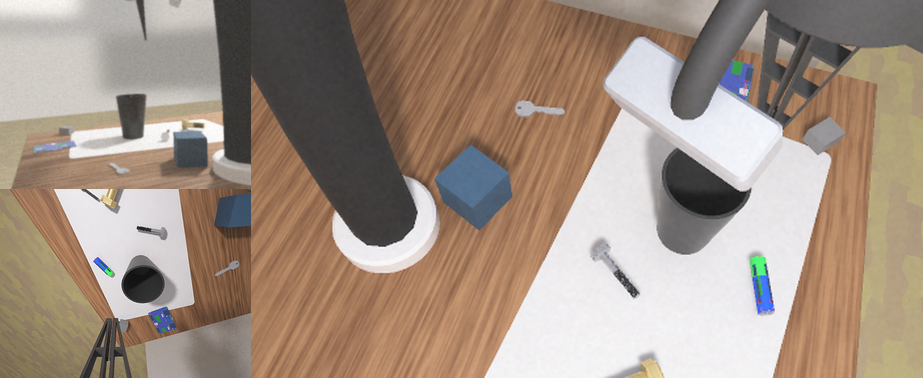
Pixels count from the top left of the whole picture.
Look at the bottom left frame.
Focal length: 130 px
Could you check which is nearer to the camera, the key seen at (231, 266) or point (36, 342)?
The key seen at (231, 266)
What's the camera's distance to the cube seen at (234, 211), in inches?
8.4 in
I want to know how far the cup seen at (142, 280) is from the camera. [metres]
0.293 m
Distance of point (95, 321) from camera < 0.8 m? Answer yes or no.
No
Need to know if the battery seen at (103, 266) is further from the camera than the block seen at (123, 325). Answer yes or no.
No
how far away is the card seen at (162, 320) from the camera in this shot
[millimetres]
376 mm
